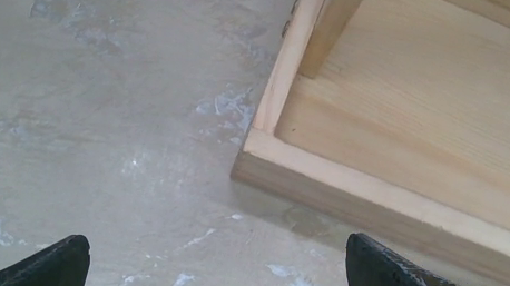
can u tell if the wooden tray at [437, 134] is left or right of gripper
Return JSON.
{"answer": "right"}
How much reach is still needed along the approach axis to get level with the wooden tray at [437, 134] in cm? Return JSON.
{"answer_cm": 15.2}
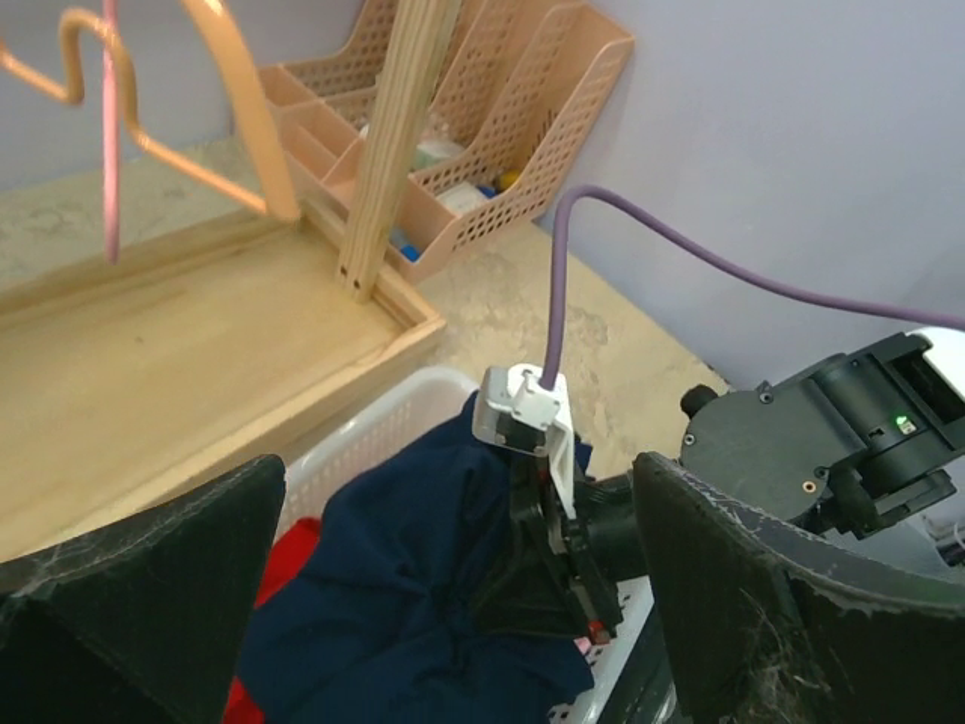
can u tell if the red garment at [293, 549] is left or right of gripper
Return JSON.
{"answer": "left"}
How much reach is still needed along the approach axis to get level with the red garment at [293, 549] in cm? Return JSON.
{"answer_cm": 10.1}
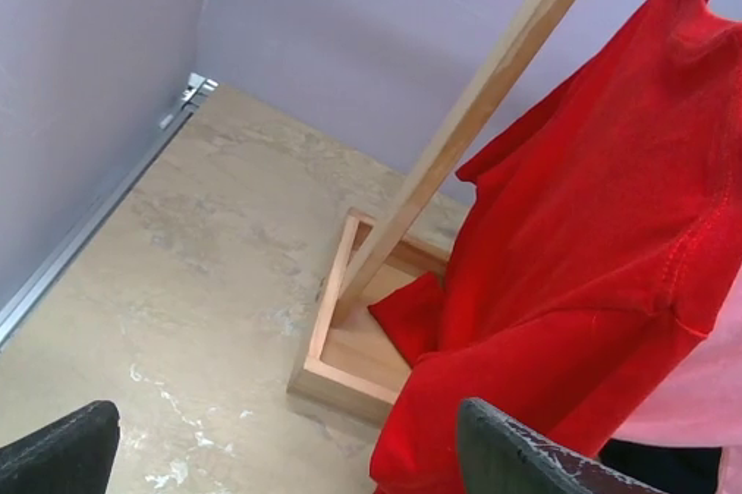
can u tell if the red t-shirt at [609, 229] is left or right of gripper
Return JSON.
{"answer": "right"}
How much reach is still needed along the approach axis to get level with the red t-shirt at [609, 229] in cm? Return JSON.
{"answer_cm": 17.1}
